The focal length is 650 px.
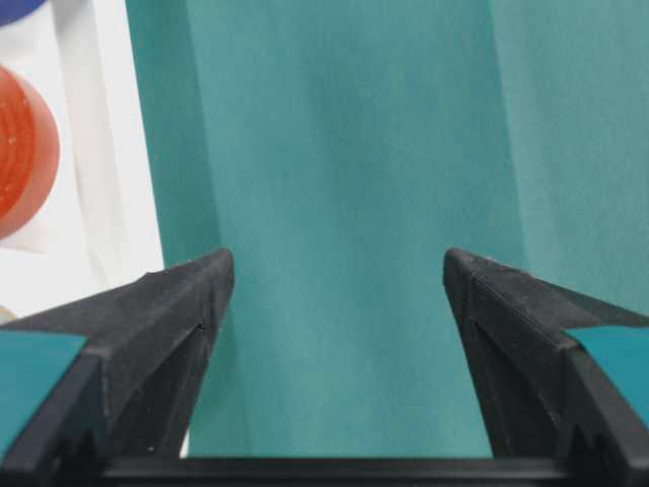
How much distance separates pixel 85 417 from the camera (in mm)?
92

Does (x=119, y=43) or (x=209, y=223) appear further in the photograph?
(x=209, y=223)

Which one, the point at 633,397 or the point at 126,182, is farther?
the point at 126,182

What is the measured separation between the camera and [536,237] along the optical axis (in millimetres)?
242

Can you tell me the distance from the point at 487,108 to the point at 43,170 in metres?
0.169

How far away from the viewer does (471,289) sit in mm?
139

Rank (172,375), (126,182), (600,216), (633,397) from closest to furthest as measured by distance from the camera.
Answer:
(633,397) → (172,375) → (126,182) → (600,216)

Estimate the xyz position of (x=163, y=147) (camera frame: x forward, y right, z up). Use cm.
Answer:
(25.2, -5.9, 3.6)

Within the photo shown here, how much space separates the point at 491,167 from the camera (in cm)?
24.4

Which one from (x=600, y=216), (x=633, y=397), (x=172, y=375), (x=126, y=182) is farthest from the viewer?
(x=600, y=216)

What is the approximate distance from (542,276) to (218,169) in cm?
12.9

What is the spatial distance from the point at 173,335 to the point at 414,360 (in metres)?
0.135

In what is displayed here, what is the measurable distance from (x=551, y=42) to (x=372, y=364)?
0.459ft

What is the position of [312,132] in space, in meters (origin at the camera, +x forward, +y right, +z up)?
(0.249, -0.001, 0.041)

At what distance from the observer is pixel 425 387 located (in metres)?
0.242

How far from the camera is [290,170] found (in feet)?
0.817

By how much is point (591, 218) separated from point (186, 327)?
170mm

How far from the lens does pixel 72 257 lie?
25.1 cm

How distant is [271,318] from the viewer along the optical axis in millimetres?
247

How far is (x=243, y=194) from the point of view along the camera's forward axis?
0.250 m

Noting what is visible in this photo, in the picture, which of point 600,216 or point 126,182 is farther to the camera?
point 600,216

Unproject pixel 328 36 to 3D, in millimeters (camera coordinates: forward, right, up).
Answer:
(251, 5, 79)

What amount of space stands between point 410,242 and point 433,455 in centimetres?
8.0
